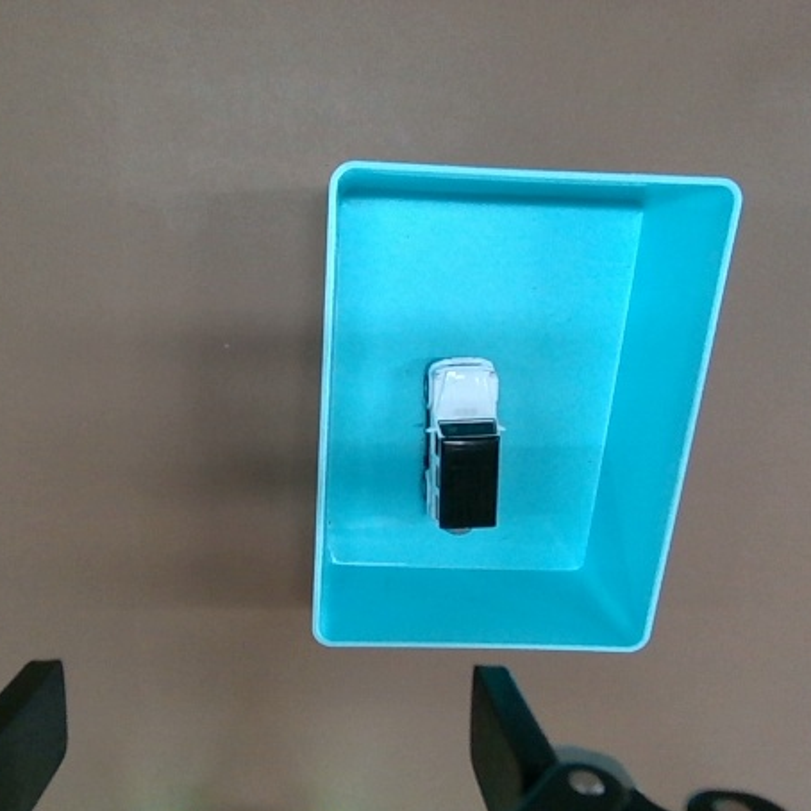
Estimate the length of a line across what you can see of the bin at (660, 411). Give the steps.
Actual span ≈ 25.9 cm
Edges: (321, 403), (696, 417)
Span in pixels = √((696 − 321)² + (417 − 403)²) = 375 px
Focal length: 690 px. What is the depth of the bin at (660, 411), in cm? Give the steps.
Distance from the camera = focal length × actual span ÷ span in pixels = 690 × 25.9 ÷ 375 = 47.7 cm
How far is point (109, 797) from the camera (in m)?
0.652
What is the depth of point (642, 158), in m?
0.487
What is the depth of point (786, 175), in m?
0.492
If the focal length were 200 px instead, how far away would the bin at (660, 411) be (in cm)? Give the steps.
Distance from the camera = focal length × actual span ÷ span in pixels = 200 × 25.9 ÷ 375 = 13.8 cm
